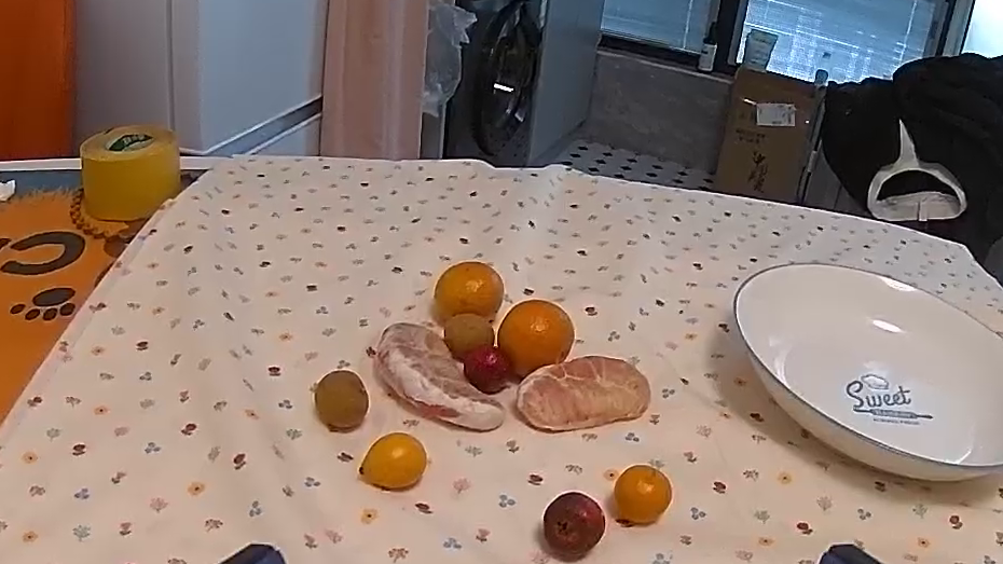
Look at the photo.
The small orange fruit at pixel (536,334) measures 4.0 cm across.
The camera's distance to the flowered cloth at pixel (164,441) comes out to 34.2 cm.
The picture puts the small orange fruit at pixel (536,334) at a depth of 41.2 cm.
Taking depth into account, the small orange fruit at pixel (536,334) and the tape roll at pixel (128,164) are 33.9 cm apart.
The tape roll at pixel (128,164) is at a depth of 51.0 cm.
